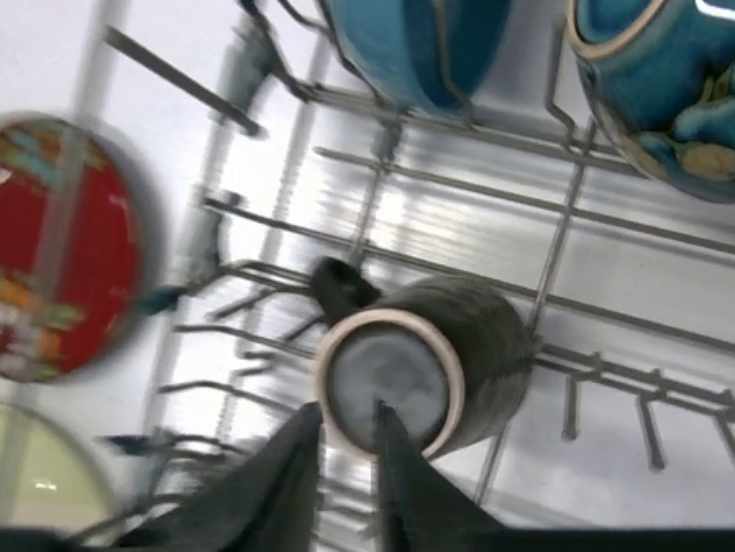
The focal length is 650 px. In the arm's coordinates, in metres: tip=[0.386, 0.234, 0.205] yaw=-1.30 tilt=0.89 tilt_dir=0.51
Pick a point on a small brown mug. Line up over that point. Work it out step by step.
Small brown mug: pixel (432, 380)
Where the gripper would land: (396, 398)
Gap right in the picture ≈ 0.011 m
Gap up in the picture ≈ 0.005 m
Picture right, in the arm's axes = (cos(yaw), sin(yaw)) = (cos(-1.30), sin(-1.30)) = (0.267, -0.964)
Picture up, in the arm's axes = (-sin(yaw), cos(yaw)) = (0.964, 0.267)
Move = gap right × picture right + gap up × picture up = 0.011 × (0.267, -0.964) + 0.005 × (0.964, 0.267) = (0.008, -0.009) m
Goal = tip + move = (0.386, 0.234) + (0.008, -0.009) = (0.394, 0.225) m
Length of the move = √(0.008² + (-0.009)²) = 0.012 m
Lined up to begin with (within 0.02 m)? 0.012 < 0.02, so yes
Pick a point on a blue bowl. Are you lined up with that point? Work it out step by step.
Blue bowl: pixel (414, 15)
Where the gripper would land: (396, 398)
Gap right in the picture ≈ 0.000 m
Gap up in the picture ≈ 0.124 m
Picture right, in the arm's axes = (cos(yaw), sin(yaw)) = (cos(-1.30), sin(-1.30)) = (0.267, -0.964)
Picture up, in the arm's axes = (-sin(yaw), cos(yaw)) = (0.964, 0.267)
Move = gap right × picture right + gap up × picture up = 0.000 × (0.267, -0.964) + 0.124 × (0.964, 0.267) = (0.120, 0.033) m
Goal = tip + move = (0.386, 0.234) + (0.120, 0.033) = (0.506, 0.267) m
Length of the move = √(0.120² + 0.033²) = 0.124 m
Lined up (within 0.02 m)? 0.124 ≥ 0.02, so no
